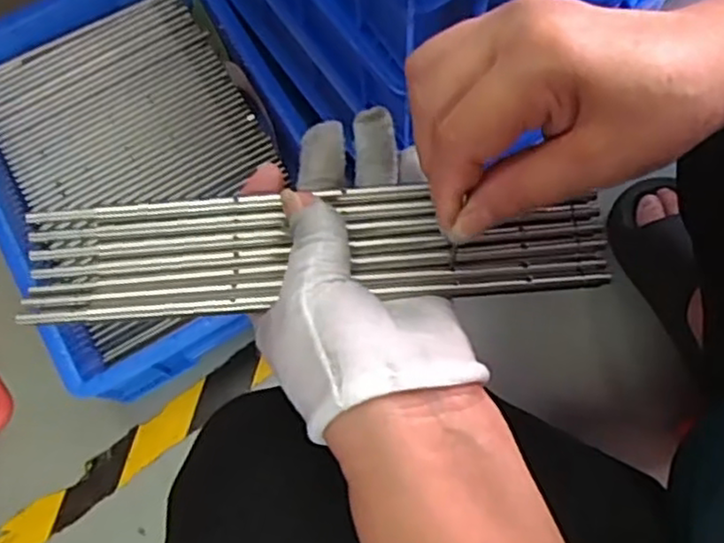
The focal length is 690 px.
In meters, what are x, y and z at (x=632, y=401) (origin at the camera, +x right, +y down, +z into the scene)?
(0.269, 0.130, 0.685)

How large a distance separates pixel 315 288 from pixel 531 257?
0.10 m

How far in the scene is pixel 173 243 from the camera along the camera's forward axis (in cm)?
30.5

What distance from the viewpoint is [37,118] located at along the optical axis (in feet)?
2.44

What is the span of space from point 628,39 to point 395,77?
230mm

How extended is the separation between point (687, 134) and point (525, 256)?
0.293ft

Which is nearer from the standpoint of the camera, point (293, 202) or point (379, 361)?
point (379, 361)

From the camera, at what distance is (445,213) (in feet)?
0.89

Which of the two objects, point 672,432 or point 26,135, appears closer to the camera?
point 672,432

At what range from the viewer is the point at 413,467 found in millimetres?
242

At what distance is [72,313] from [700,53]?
0.859 feet

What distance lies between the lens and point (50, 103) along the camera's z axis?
0.74 meters

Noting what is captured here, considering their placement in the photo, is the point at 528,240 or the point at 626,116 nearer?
the point at 626,116

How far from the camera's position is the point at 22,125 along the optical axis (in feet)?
2.43

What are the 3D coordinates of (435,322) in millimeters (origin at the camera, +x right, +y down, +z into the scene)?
(29, 20, 273)

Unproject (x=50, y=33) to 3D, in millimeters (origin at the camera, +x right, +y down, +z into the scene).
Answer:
(-331, -253, 734)

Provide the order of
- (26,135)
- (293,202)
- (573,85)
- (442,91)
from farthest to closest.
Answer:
(26,135) → (293,202) → (442,91) → (573,85)

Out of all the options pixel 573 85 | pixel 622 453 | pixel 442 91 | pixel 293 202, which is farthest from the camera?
pixel 622 453

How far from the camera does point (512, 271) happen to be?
0.31m

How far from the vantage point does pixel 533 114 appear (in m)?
0.24

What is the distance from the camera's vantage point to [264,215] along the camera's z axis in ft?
1.01

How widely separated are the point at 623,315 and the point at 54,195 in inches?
23.72

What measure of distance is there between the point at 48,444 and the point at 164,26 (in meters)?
0.46
